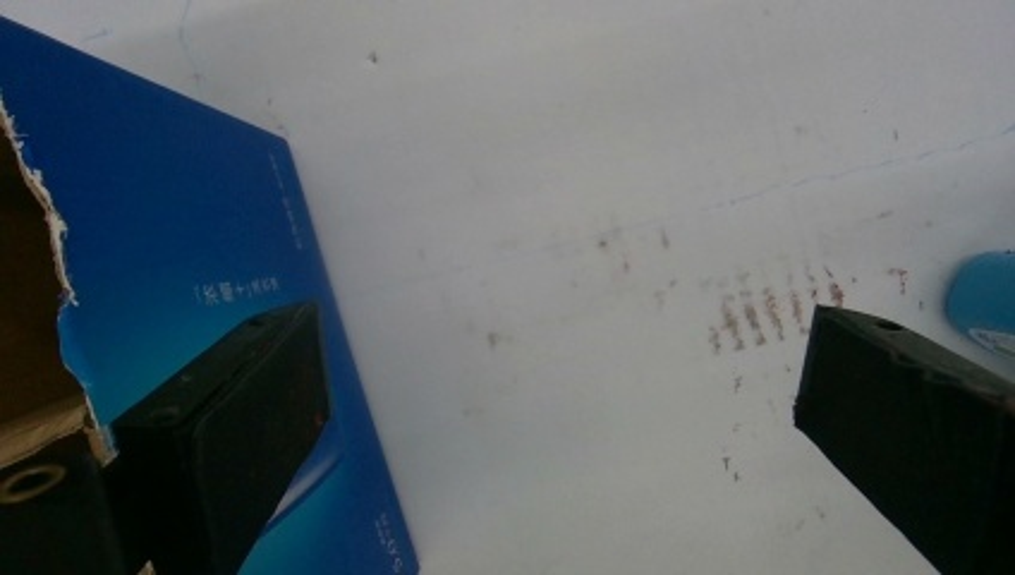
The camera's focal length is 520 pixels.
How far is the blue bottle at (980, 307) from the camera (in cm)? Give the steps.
Physical size ≈ 4.4 cm
Opposite edges: (980, 255), (980, 343)
Apparent size = 343 - 255 = 88 px
Depth = focal length × physical size / apparent size = 520 × 4.4 / 88 = 26.0 cm
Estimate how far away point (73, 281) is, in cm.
11.8
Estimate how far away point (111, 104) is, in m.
0.15
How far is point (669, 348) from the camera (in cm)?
27.5
